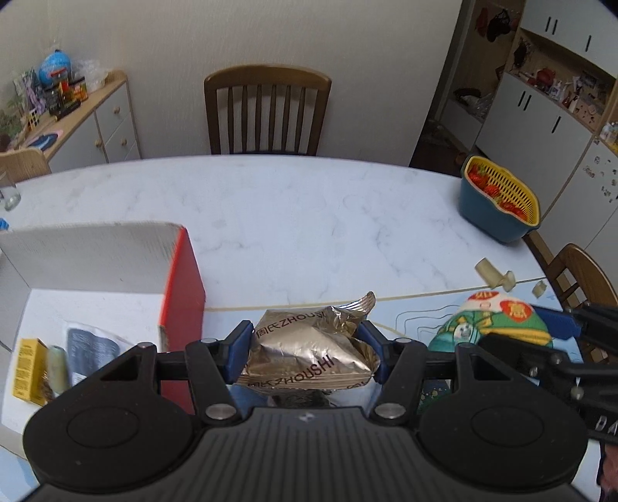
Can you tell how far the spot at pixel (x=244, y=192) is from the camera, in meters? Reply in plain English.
The spot at pixel (x=244, y=192) has a depth from the camera of 0.431 m.
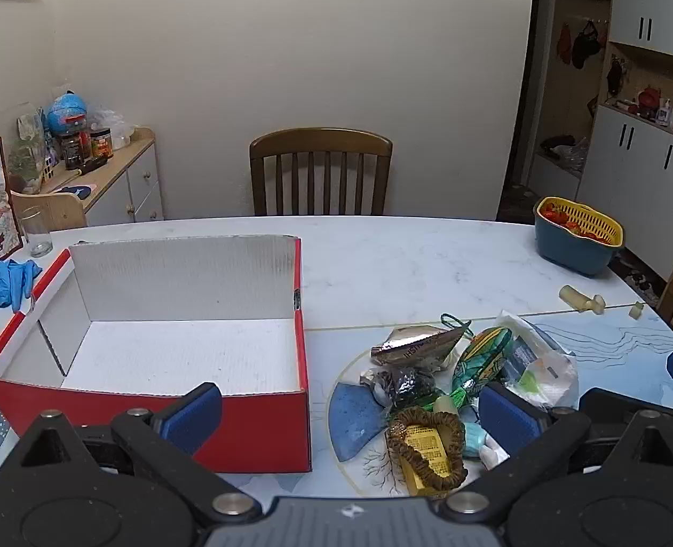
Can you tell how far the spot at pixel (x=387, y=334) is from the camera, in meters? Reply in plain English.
The spot at pixel (x=387, y=334) has a depth from the camera of 0.461 m.
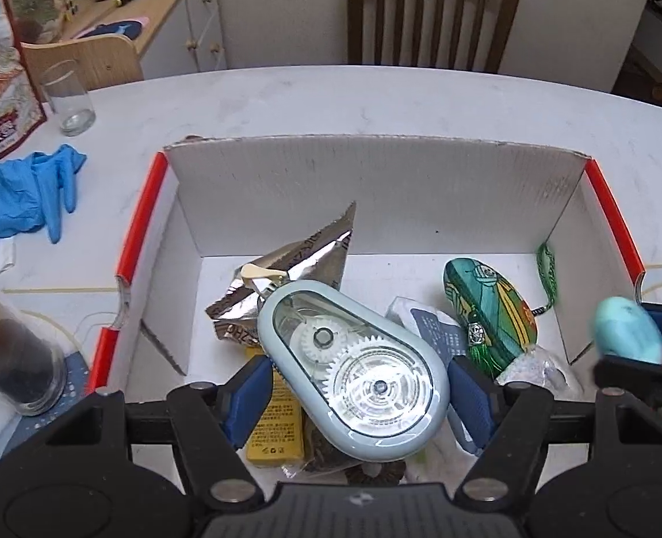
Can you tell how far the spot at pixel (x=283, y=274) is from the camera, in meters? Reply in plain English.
The spot at pixel (x=283, y=274) has a depth from the camera of 0.220 m.
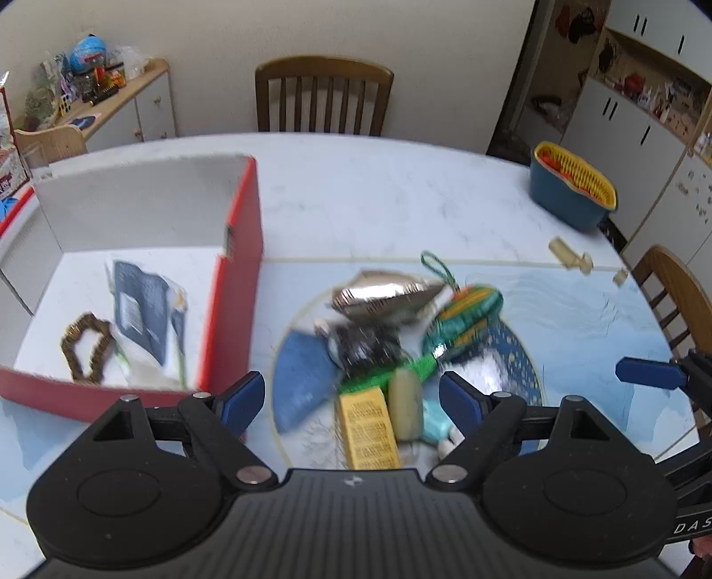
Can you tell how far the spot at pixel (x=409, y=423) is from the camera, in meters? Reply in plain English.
The spot at pixel (x=409, y=423) has a depth from the camera of 0.218 m.
